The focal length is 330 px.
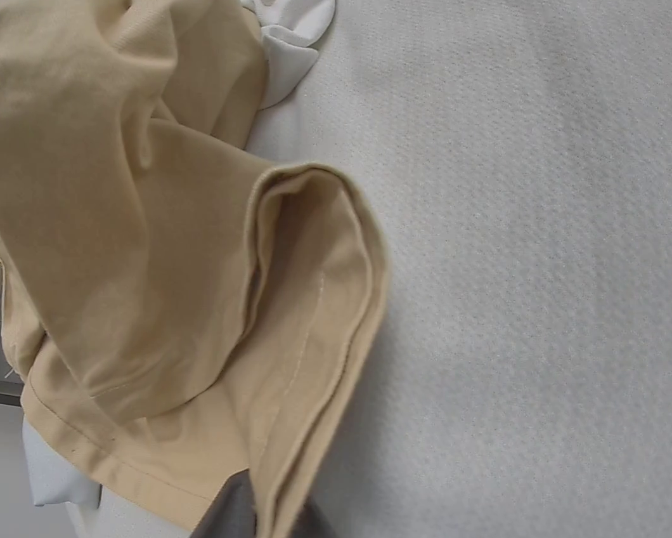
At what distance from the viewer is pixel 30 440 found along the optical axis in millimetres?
167

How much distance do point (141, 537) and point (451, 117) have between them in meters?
0.213

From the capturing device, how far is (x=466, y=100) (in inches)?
3.31

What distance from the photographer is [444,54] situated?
9.1 centimetres

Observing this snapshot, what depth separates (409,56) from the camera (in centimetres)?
10.0

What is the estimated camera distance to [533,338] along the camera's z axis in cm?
6.2

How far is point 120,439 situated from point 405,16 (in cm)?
18.5

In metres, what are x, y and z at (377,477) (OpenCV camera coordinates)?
(0.012, 0.049, 0.070)

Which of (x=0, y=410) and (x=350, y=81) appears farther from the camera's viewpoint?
(x=0, y=410)

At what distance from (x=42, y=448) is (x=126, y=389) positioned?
0.185 metres

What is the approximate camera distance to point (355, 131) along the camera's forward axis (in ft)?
0.350

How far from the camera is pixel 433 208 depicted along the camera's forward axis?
8.3cm

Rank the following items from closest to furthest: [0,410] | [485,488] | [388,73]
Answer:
1. [485,488]
2. [388,73]
3. [0,410]

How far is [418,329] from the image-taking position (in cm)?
7.7

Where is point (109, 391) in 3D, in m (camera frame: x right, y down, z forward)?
(-0.070, 0.038, 0.082)

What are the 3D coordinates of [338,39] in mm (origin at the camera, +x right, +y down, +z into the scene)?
(5, -97, 126)

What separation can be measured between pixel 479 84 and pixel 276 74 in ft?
0.282

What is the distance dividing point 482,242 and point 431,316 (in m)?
0.020

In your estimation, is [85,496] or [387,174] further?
[85,496]

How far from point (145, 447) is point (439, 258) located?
112mm

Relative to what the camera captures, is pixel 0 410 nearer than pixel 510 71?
No

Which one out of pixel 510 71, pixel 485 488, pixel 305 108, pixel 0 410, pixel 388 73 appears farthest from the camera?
pixel 0 410

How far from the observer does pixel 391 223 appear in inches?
3.56
